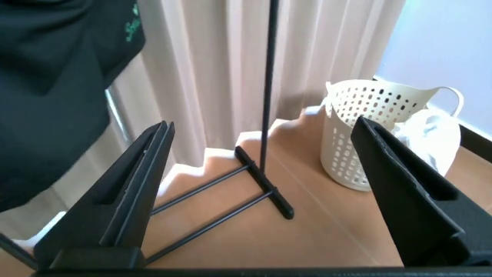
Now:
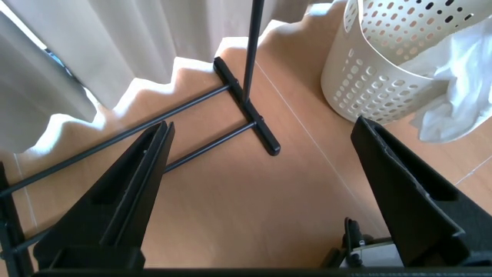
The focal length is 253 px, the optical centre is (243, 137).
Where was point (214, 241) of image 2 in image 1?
out of view
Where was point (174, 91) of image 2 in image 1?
[204, 174]
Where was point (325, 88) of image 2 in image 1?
[324, 163]
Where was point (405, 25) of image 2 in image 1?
[375, 114]
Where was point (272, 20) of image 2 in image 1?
[277, 119]
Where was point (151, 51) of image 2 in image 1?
[192, 141]
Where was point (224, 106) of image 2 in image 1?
[244, 181]
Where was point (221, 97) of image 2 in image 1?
[241, 175]
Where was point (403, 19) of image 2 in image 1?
[372, 110]
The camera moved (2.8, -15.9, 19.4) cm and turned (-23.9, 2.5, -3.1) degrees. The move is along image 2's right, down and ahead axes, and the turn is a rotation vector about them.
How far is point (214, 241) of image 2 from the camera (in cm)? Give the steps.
Same point in image 1: out of view, so can't triangulate
Estimated depth ≈ 72.1 cm
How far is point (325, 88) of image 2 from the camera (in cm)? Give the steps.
Same point in image 1: (324, 163)
Lens distortion: small
With the camera's turn undone = (324, 163) rotated by (23.9, -2.5, 3.1) degrees = (316, 59)
Disparity in y = 59 - 88 = -29 px
Pixels from centre = 59 - 137 = -78 px
Depth = (focal length * move down - pixels from centre * move ahead) / disparity = (253 * (-15.9) - (-78) * 19.4) / (-29) = (-4022.7 - (-1513.2)) / (-29) = -2509.5 / (-29) = 86.5 cm
